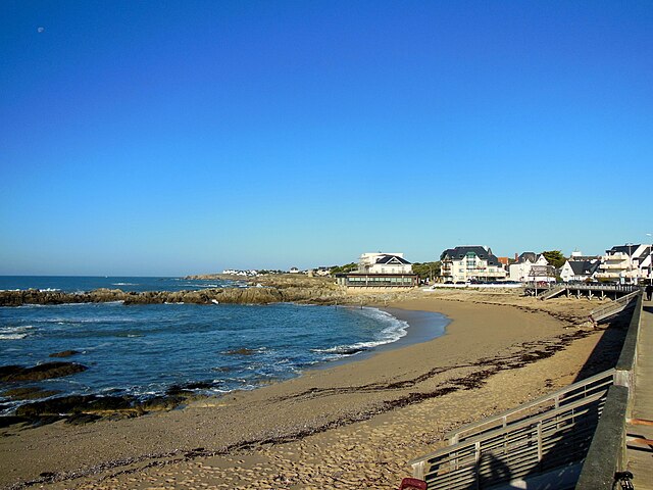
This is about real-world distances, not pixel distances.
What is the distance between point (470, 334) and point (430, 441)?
2185 centimetres

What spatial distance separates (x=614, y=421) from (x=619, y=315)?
3293cm

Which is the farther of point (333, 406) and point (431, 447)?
point (333, 406)

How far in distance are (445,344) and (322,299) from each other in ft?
156

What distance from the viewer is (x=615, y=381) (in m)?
6.48

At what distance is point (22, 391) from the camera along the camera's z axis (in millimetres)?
17312

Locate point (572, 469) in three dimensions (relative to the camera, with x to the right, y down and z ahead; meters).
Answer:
(2.81, 2.56, 5.42)

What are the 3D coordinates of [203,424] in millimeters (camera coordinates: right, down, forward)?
(-3387, 4933, 13078)

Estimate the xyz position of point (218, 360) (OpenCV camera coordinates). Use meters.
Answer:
(-5.34, 5.74, 23.55)

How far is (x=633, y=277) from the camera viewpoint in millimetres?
70688

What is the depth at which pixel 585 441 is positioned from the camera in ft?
19.9

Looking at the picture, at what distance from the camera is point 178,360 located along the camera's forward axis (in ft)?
77.3

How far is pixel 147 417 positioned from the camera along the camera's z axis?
1407 centimetres

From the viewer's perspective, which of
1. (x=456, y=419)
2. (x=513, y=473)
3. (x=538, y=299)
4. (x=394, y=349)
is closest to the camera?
(x=513, y=473)

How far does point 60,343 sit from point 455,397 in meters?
26.0

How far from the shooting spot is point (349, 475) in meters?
9.06

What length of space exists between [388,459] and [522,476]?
155 inches

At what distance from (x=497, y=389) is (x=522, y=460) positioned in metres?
9.10

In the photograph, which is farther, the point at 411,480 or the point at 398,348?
the point at 398,348

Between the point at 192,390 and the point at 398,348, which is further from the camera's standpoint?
the point at 398,348

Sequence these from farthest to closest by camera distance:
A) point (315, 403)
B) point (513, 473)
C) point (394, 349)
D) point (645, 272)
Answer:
point (645, 272) > point (394, 349) > point (315, 403) > point (513, 473)

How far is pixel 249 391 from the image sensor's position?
17.0 meters

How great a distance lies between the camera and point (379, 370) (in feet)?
65.8
